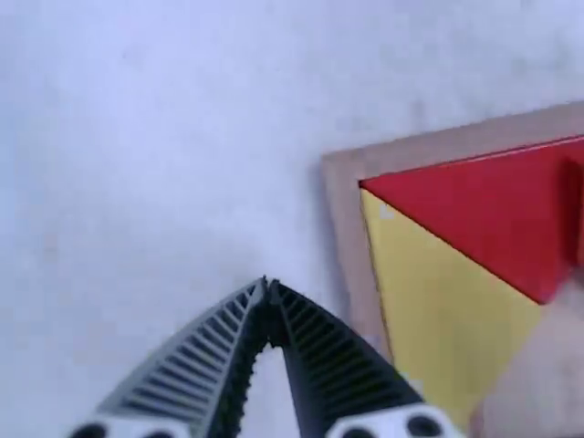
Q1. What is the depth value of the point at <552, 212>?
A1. I'd estimate 0.123 meters.

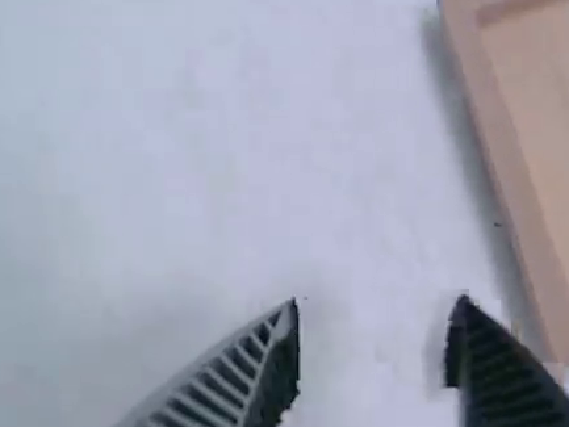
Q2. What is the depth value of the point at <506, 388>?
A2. I'd estimate 0.096 meters.

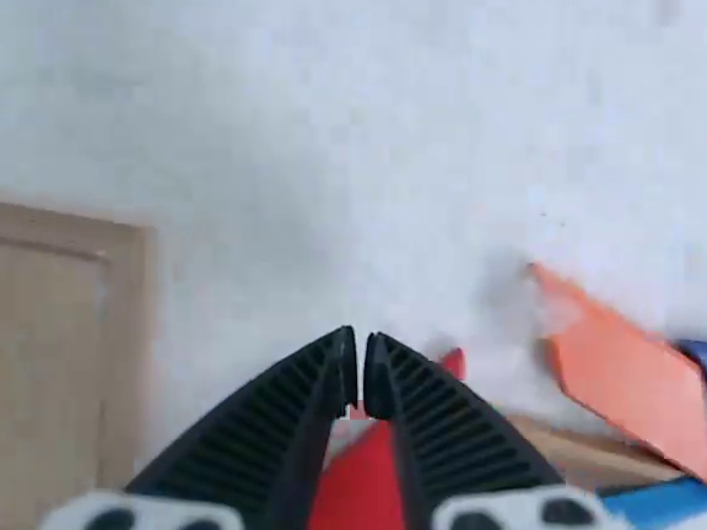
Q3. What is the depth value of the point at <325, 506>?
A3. I'd estimate 0.158 meters.

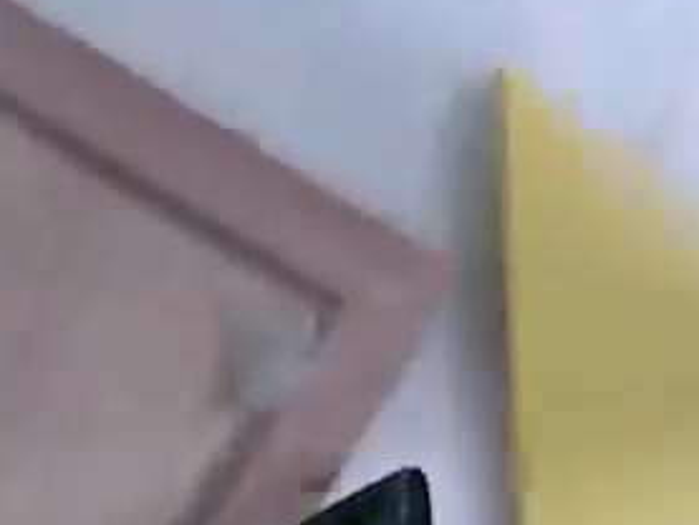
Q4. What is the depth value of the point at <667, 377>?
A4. I'd estimate 0.130 meters.

